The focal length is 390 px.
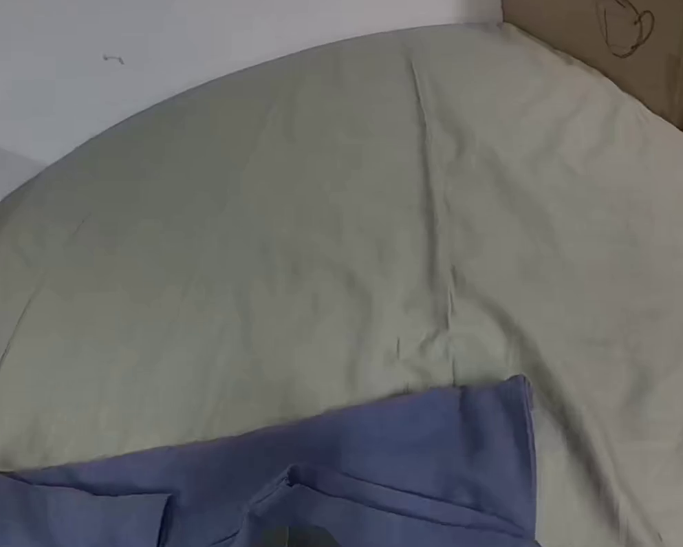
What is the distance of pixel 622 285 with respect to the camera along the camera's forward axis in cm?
24.6

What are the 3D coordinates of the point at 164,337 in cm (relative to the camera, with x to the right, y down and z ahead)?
(-14.6, 4.8, 29.7)

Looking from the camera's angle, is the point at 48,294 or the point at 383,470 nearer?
the point at 383,470

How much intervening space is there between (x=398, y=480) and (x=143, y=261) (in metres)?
0.336

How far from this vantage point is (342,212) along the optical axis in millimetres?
354

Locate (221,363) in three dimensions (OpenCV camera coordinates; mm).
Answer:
(-86, 63, 265)

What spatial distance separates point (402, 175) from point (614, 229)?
0.652ft

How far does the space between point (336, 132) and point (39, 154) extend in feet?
3.091

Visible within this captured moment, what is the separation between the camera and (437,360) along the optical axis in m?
0.233

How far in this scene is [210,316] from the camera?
30.0 cm

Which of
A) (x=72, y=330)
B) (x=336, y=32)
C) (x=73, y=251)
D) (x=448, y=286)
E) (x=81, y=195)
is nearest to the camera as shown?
(x=448, y=286)

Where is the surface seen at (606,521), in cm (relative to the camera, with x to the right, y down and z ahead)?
(14.5, 11.7, 14.6)

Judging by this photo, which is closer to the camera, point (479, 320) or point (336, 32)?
point (479, 320)

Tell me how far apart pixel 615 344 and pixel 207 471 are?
275 millimetres

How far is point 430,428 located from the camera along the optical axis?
0.650ft

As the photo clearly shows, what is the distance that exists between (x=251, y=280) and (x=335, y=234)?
0.081 meters

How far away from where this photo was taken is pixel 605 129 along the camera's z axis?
39.7 centimetres

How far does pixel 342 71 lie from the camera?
652 mm

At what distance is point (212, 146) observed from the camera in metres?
0.544

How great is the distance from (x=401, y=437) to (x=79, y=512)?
22.0 centimetres

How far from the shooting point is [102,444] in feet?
0.773

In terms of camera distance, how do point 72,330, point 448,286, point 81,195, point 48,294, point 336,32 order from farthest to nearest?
point 336,32 → point 81,195 → point 48,294 → point 72,330 → point 448,286

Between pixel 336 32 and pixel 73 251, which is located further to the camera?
pixel 336 32
